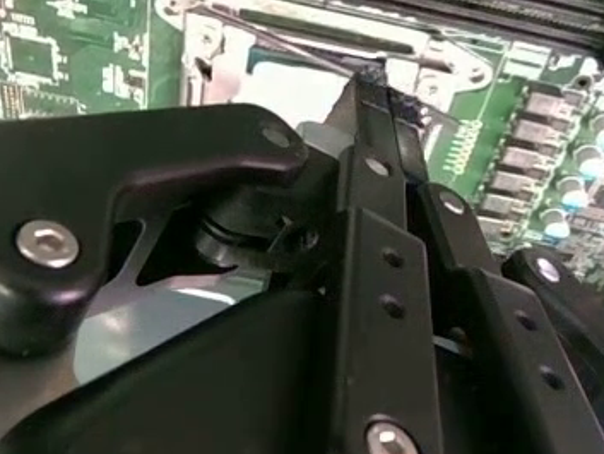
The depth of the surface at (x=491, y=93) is 20.6 centimeters.
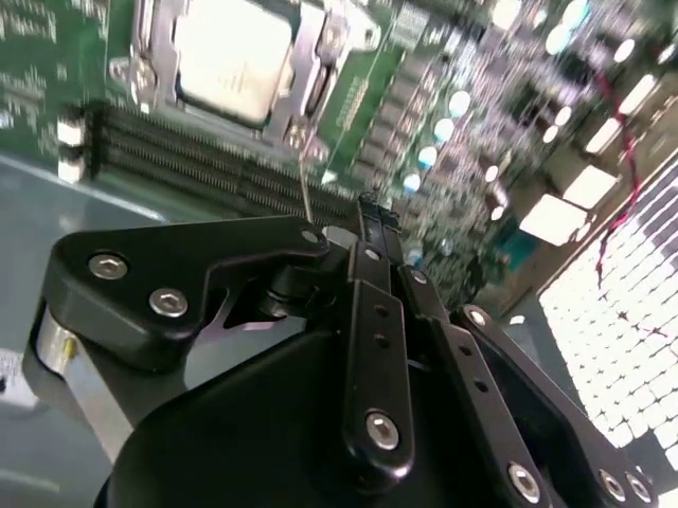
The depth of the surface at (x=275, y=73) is 17.2 centimeters.
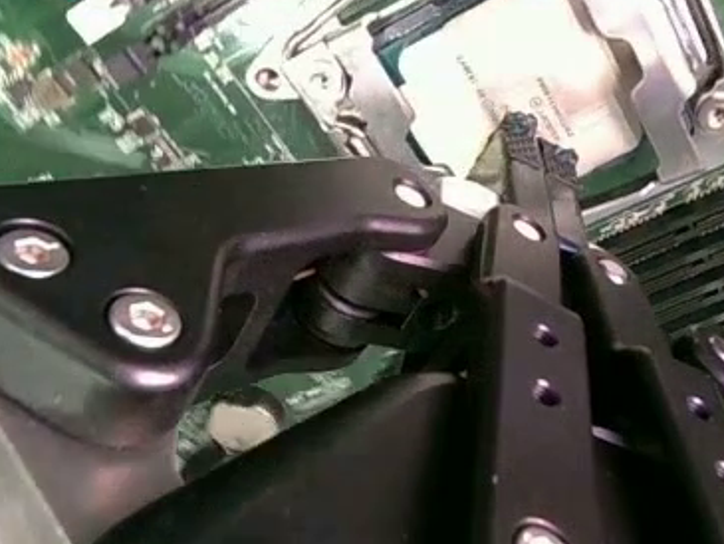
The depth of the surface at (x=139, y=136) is 18.5 centimeters.
